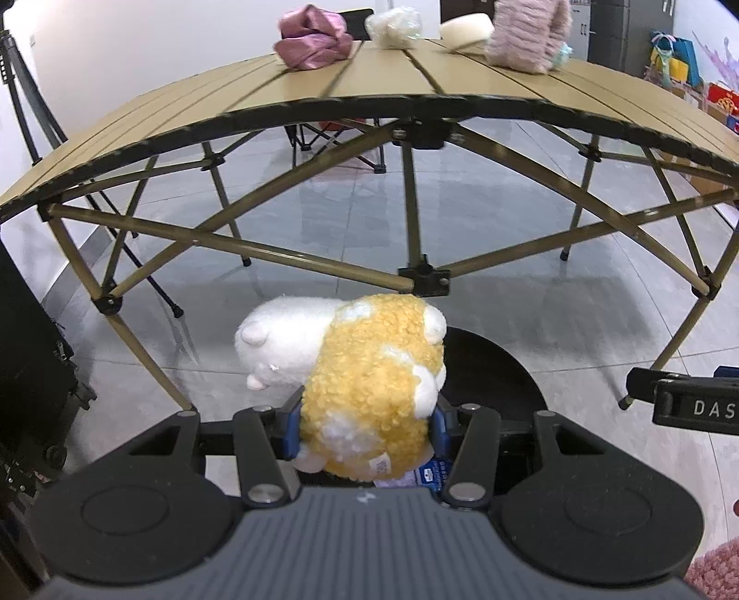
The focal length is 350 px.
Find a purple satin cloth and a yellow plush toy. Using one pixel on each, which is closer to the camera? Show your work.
Purple satin cloth: pixel (317, 40), depth ≈ 23.3 cm
Yellow plush toy: pixel (375, 380), depth ≈ 11.5 cm
Depths: 11.5 < 23.3
Closer to the camera: yellow plush toy
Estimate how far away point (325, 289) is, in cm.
76.2
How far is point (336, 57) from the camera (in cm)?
26.4
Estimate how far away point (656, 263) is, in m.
0.74
